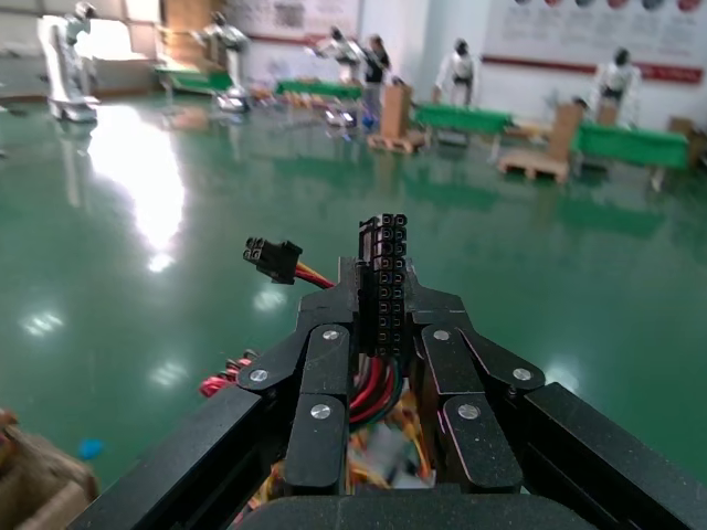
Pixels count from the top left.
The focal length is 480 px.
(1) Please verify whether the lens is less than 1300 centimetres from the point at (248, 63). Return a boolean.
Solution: True
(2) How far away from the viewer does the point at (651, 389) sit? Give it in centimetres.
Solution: Approximately 224.3 centimetres
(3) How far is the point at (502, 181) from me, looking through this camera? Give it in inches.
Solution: Approximately 205.6 inches
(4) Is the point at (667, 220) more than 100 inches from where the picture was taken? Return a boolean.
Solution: True
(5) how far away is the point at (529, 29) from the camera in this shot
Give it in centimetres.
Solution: Approximately 623.0 centimetres
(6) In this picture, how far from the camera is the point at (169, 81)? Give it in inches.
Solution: Approximately 267.9 inches
